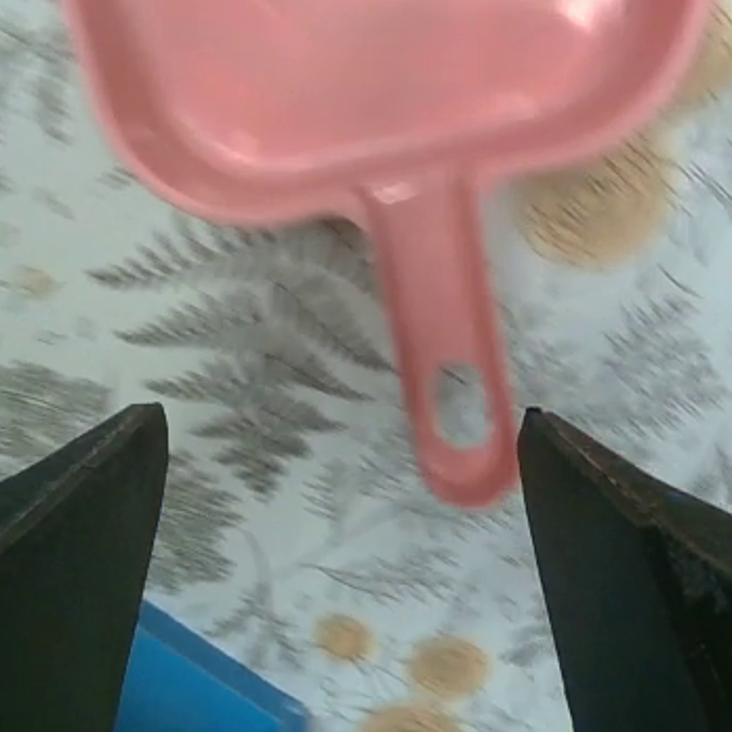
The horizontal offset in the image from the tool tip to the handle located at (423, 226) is 2 centimeters to the right.
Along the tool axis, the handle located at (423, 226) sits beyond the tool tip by 6 centimeters.
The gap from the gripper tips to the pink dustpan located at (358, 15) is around 11 centimeters.
